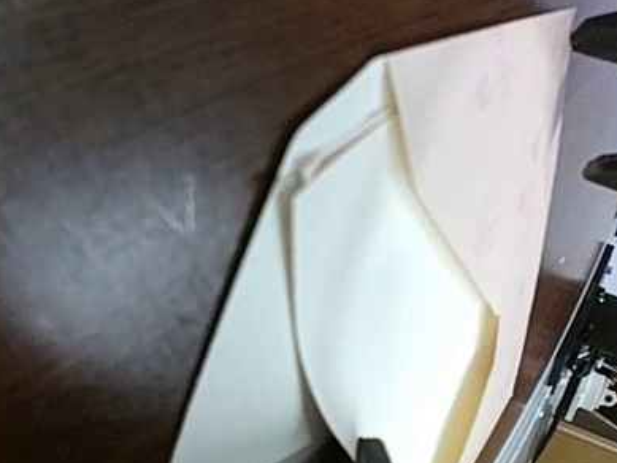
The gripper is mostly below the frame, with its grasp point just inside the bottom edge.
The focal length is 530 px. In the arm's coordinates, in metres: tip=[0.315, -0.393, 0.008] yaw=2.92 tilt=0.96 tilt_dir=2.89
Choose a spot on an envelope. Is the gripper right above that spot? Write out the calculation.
Envelope: pixel (373, 322)
Spot straight below the gripper: (341, 452)
Error right in the picture ~ 0.009 m
Error up in the picture ~ 0.029 m
Picture right, in the arm's axes = (cos(yaw), sin(yaw)) = (cos(2.92), sin(2.92)) = (-0.976, 0.220)
Picture up, in the arm's axes = (-sin(yaw), cos(yaw)) = (-0.220, -0.976)
Move = error right * picture right + error up * picture up = 0.009 * (-0.976, 0.220) + 0.029 * (-0.220, -0.976) = (-0.015, -0.026) m
New position = tip + move = (0.315, -0.393) + (-0.015, -0.026) = (0.300, -0.419) m
Distance to move = sqrt((-0.015)**2 + (-0.026)**2) = 0.030 m
Lined up (within 0.02 m)? 0.030 >= 0.02, so no
